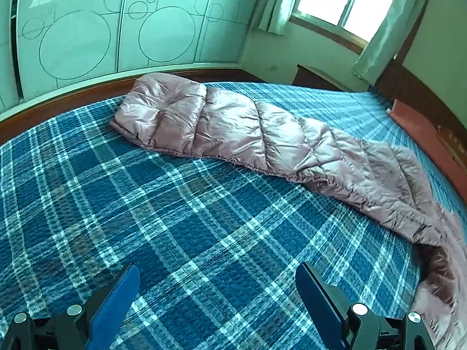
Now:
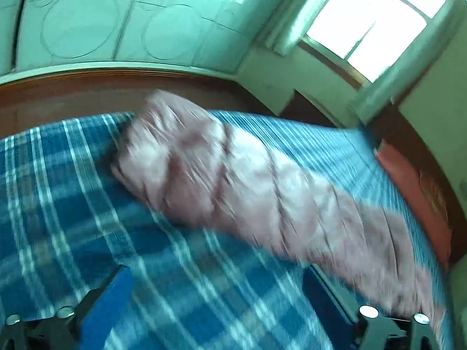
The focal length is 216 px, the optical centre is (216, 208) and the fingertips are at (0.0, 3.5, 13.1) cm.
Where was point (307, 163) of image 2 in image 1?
[303, 114]
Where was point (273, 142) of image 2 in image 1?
[263, 99]
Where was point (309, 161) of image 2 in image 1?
[306, 113]
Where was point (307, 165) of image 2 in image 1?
[302, 115]
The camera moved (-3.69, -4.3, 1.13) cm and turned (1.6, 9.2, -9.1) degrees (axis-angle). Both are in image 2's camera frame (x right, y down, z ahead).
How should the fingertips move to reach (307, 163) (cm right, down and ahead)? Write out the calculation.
Match in image 1: (303, 114)
Lens distortion: too large to triangulate
Depth by eye ≈ 30.9 cm
Right of the camera ≈ 14.1 cm
Down from the camera ≈ -6.9 cm
From the fingertips = (right, down, depth) − fingertips = (14.1, -6.9, 30.9) − (0.0, 3.5, 13.1) = (14.1, -10.4, 17.8) cm
Between the fingers? no
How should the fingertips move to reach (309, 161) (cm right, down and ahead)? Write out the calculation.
Match in image 1: (306, 113)
Lens distortion: too large to triangulate
Depth by eye ≈ 31.8 cm
Right of the camera ≈ 14.8 cm
Down from the camera ≈ -7.6 cm
From the fingertips = (right, down, depth) − fingertips = (14.8, -7.6, 31.8) − (0.0, 3.5, 13.1) = (14.8, -11.1, 18.7) cm
Between the fingers? no
